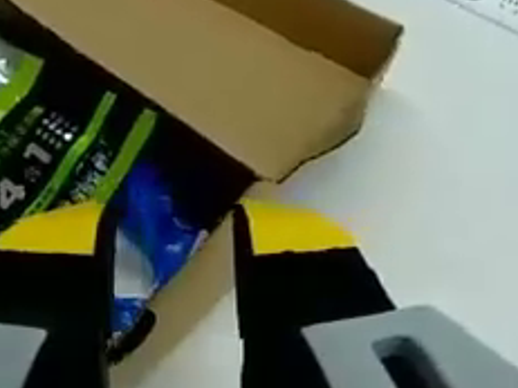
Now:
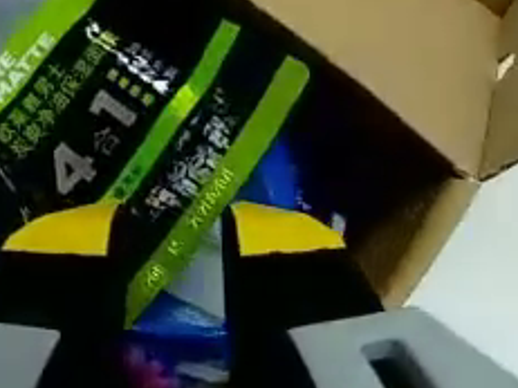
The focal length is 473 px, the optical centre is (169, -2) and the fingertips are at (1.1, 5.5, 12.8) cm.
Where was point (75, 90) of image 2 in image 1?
[15, 144]
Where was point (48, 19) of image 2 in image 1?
[0, 100]
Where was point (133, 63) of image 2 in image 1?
[52, 124]
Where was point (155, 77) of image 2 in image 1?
[65, 131]
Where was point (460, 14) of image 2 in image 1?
[317, 77]
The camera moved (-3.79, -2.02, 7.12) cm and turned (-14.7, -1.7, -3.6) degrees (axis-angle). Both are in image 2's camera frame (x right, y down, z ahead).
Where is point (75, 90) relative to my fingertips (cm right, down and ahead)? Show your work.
Match in image 1: (15, 144)
Lens distortion: too large to triangulate
Depth ≈ 14.5 cm
Right of the camera = (x - centre x) * depth / focal length = (75 - 169) * 14.5 / 473 = -2.9 cm
Down from the camera = (y - centre y) * depth / focal length = (90 - (-2)) * 14.5 / 473 = 2.8 cm
From the fingertips = (right, down, depth) - fingertips = (-2.9, 2.8, 14.5) - (1.1, 5.5, 12.8) = (-4.0, -2.7, 1.7) cm
Between the fingers? no
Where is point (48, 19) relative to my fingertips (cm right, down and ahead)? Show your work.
Match in image 1: (0, 100)
Lens distortion: too large to triangulate
Depth ≈ 16.3 cm
Right of the camera = (x - centre x) * depth / focal length = (48 - 169) * 16.3 / 473 = -4.2 cm
Down from the camera = (y - centre y) * depth / focal length = (19 - (-2)) * 16.3 / 473 = 0.7 cm
From the fingertips = (right, down, depth) - fingertips = (-4.2, 0.7, 16.3) - (1.1, 5.5, 12.8) = (-5.3, -4.8, 3.5) cm
Between the fingers? no
